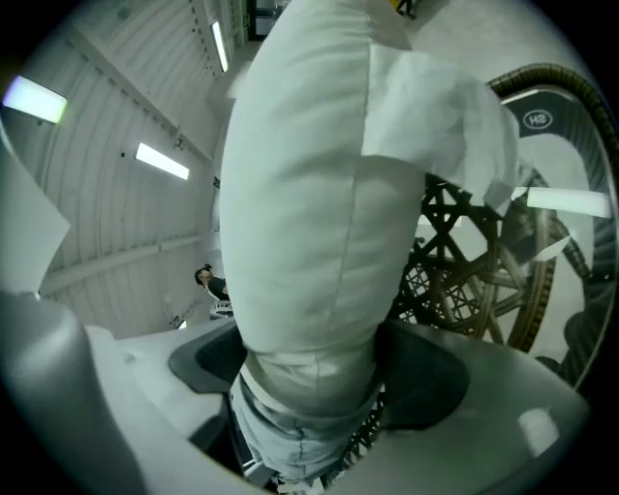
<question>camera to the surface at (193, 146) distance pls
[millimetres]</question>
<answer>2183 millimetres.</answer>
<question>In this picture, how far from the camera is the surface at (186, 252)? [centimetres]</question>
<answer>295 centimetres.</answer>
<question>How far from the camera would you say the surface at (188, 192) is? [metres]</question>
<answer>2.68 metres.</answer>
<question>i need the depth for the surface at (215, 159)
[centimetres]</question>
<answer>325 centimetres.</answer>
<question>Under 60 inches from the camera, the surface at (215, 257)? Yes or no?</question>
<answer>No.</answer>
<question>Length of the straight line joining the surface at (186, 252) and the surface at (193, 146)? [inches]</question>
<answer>95 inches.</answer>
